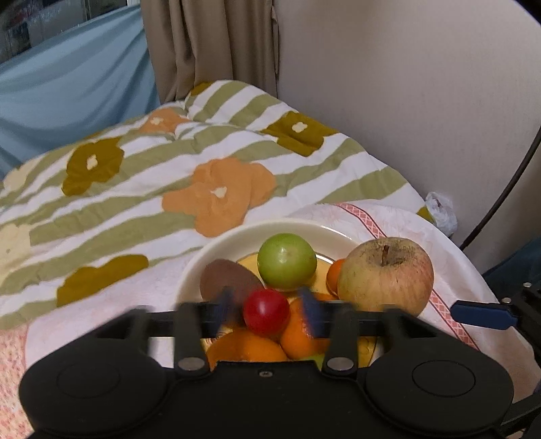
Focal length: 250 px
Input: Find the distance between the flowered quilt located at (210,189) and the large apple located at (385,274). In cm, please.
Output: 51.8
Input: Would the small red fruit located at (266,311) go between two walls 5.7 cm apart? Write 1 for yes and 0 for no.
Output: 1
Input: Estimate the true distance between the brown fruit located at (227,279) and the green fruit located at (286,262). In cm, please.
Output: 5.1
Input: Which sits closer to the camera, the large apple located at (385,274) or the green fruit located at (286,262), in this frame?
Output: large apple
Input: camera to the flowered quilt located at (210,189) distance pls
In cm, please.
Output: 59.7
